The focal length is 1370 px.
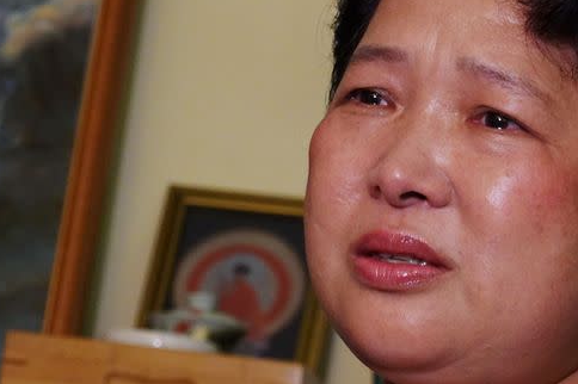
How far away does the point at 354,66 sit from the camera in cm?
120

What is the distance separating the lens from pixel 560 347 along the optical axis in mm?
1103

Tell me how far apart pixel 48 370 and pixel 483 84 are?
3.74ft

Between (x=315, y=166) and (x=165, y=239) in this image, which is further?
(x=165, y=239)

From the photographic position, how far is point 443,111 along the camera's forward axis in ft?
3.64

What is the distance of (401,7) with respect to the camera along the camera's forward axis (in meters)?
1.19

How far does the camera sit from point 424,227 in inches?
42.1

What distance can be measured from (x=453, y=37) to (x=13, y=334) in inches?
44.4

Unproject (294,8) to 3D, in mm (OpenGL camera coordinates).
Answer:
(10, 345, -2570)

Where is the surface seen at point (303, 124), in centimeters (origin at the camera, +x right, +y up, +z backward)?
(3, 13, -253)

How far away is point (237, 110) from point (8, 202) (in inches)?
17.9

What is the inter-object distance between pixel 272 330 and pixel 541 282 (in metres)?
1.36

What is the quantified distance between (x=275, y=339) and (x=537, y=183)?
4.49 feet

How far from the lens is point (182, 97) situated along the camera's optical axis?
2.59 m

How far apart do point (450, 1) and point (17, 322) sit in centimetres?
150

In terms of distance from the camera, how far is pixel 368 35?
3.98 ft

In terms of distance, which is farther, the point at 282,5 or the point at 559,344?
the point at 282,5

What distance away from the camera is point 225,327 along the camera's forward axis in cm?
222

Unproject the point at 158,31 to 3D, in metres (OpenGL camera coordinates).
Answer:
(-0.25, 0.31, -2.61)

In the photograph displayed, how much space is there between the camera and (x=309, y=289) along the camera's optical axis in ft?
7.80

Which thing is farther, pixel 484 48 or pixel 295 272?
pixel 295 272
